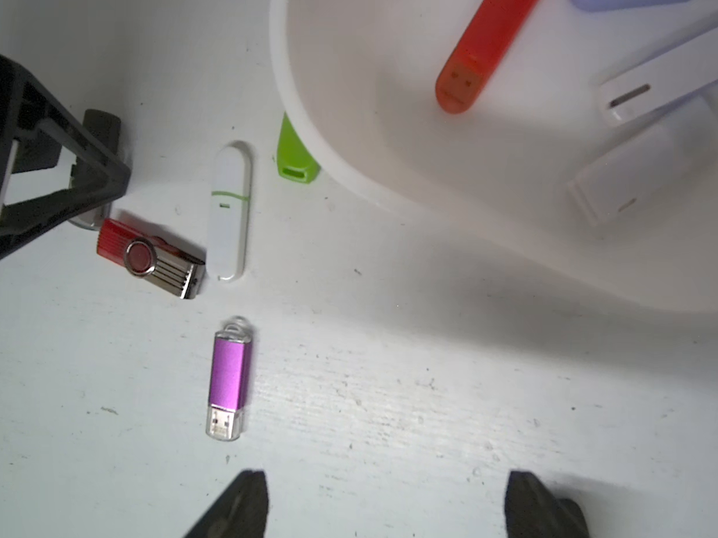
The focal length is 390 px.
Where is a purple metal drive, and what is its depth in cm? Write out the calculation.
Position in the image: (233, 339)
Edges: (223, 440), (235, 318)
Size in the image = sqrt((235 - 223)**2 + (440 - 318)**2) = 123 px
Real size ~ 5.5 cm
Distance from the camera = focal length * real size / size in the image = 390 * 5.5 / 123 = 17.4 cm
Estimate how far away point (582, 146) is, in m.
0.155
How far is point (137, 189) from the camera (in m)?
0.189
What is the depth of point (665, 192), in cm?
15.1
